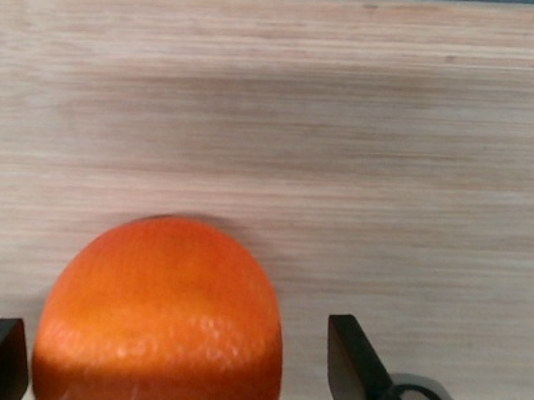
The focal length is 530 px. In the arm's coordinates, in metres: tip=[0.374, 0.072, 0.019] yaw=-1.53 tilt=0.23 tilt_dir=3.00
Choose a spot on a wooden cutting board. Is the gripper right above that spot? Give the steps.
Wooden cutting board: pixel (422, 164)
Going straight down, the gripper lands at: (179, 351)
Error right in the picture ≈ 0.073 m
Error up in the picture ≈ 0.057 m
Picture right, in the arm's axes = (cos(yaw), sin(yaw)) = (cos(-1.53), sin(-1.53)) = (0.041, -0.999)
Picture up, in the arm's axes = (-sin(yaw), cos(yaw)) = (0.999, 0.041)
Move = error right × picture right + error up × picture up = 0.073 × (0.041, -0.999) + 0.057 × (0.999, 0.041) = (0.060, -0.071) m
Target = tip + move = (0.374, 0.072) + (0.060, -0.071) = (0.434, 0.001) m
Length of the move = √(0.060² + (-0.071)²) = 0.093 m
Lined up (within 0.02 m)? 0.093 ≥ 0.02, so no
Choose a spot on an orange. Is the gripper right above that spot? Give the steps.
Orange: pixel (156, 362)
Going straight down, the gripper lands at: (179, 351)
Error right in the picture ≈ 0.000 m
Error up in the picture ≈ 0.028 m (measured parallel to the ground, though from here the point appears below the landing spot)
Picture right, in the arm's axes = (cos(yaw), sin(yaw)) = (cos(-1.53), sin(-1.53)) = (0.041, -0.999)
Picture up, in the arm's axes = (-sin(yaw), cos(yaw)) = (0.999, 0.041)
Move = error right × picture right + error up × picture up = 0.000 × (0.041, -0.999) + 0.028 × (0.999, 0.041) = (0.028, 0.001) m
Target = tip + move = (0.374, 0.072) + (0.028, 0.001) = (0.402, 0.073) m
Length of the move = √(0.028² + 0.001²) = 0.028 m
Lined up (within 0.02 m)? 0.028 ≥ 0.02, so no
